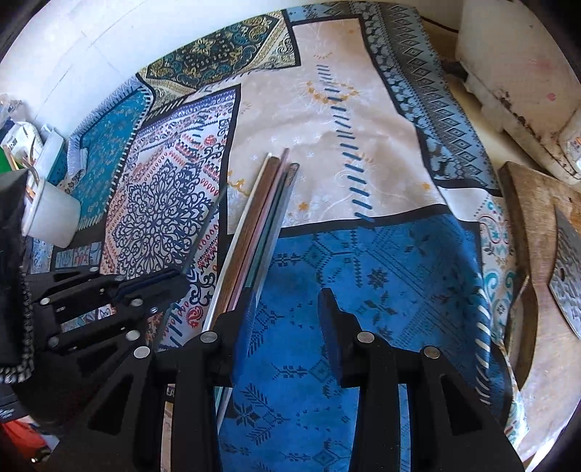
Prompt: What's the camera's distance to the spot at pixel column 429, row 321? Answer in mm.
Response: about 116mm

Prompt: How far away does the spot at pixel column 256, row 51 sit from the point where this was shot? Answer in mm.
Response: about 227mm

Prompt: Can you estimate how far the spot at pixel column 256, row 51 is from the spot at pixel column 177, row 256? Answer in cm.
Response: about 28.6cm

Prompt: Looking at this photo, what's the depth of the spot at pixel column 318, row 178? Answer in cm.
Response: about 16.2cm

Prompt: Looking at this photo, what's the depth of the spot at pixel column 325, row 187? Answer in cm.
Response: about 15.9cm

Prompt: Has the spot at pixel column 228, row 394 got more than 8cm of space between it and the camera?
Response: yes

